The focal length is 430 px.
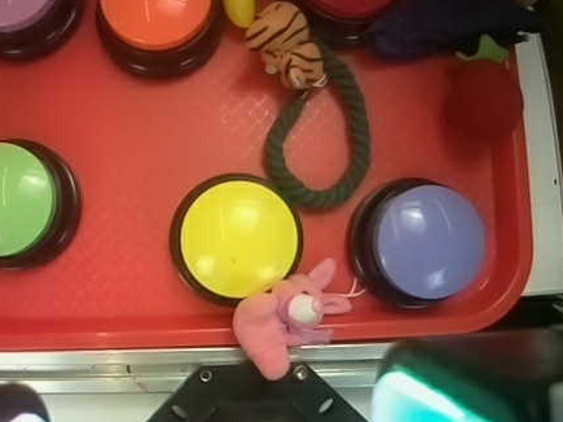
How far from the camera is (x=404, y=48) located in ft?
1.02

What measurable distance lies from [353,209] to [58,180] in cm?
19.8

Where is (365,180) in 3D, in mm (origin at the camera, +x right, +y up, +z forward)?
(58, 21, 310)

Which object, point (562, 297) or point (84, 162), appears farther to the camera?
point (562, 297)

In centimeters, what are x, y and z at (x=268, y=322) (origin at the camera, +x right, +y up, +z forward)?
(-0.7, -6.5, 24.7)

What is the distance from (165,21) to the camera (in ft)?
0.89

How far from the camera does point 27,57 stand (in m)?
0.28

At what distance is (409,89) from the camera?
32.4 cm

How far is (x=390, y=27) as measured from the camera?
0.30 meters

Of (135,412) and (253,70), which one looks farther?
(253,70)

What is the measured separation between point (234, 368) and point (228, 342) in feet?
0.06

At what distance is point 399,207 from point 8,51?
0.927 ft

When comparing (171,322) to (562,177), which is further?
(562,177)

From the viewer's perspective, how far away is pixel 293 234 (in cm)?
26.9

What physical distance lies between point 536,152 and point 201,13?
264 millimetres

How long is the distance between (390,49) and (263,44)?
3.66 inches

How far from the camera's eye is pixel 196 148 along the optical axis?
29.3cm

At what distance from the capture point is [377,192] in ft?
0.97

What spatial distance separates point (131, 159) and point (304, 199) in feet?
0.40

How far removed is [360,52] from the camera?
322mm

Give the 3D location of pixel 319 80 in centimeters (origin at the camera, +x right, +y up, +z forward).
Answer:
(2.5, 8.8, 30.2)
